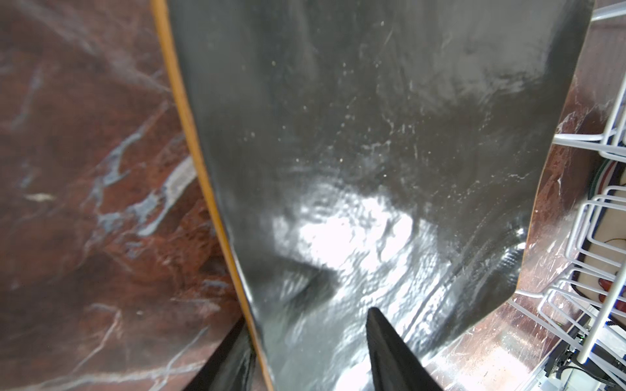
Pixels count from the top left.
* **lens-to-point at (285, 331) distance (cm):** 9.6
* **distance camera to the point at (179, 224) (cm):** 7.3
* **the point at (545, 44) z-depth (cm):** 11.1
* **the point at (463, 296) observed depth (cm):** 16.5
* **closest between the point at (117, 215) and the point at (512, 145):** point at (117, 215)
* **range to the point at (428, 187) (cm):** 10.7
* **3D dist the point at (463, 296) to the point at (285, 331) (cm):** 14.5
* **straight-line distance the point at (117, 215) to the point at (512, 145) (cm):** 18.8
